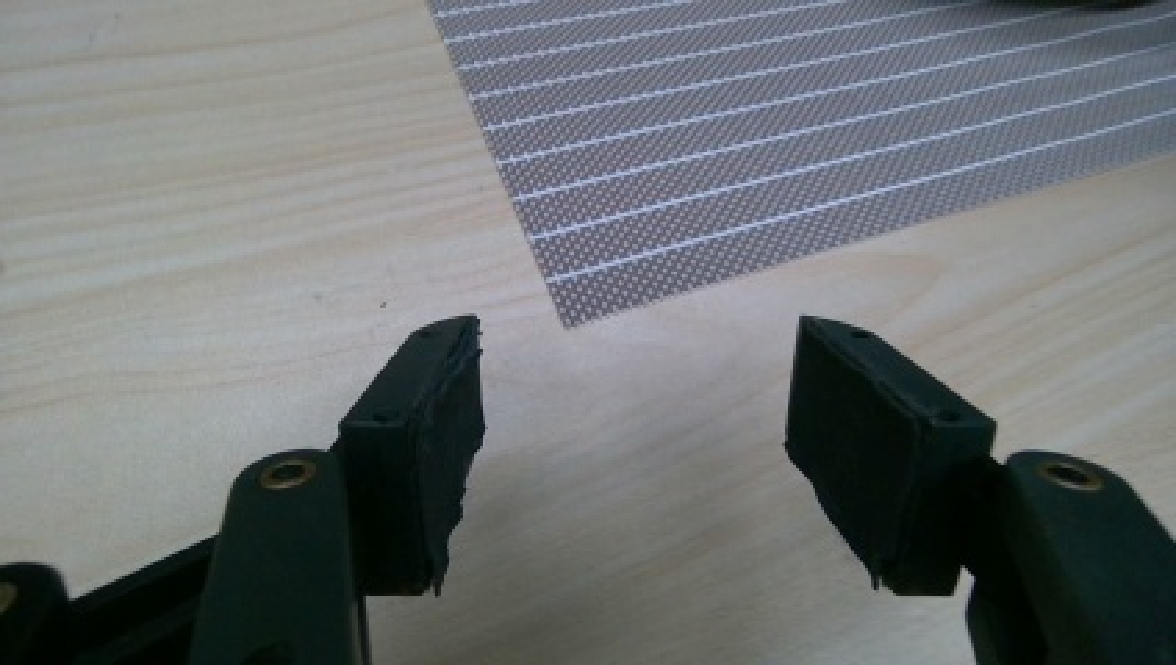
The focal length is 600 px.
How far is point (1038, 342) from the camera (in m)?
0.138
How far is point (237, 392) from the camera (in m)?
0.120
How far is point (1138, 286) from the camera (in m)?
0.148
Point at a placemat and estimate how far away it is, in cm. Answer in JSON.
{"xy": [725, 134], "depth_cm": 16.4}
